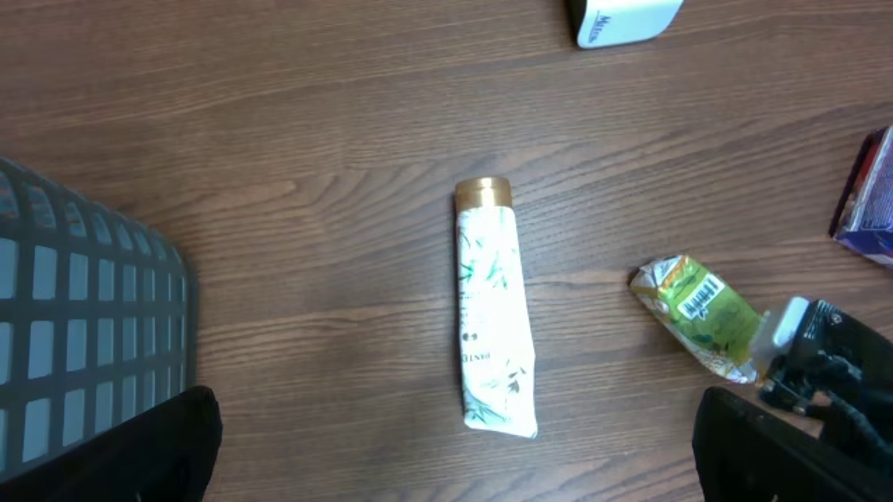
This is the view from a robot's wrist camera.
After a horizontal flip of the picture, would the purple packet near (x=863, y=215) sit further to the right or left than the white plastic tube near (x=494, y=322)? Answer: Left
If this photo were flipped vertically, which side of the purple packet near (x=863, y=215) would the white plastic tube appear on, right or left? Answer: Left
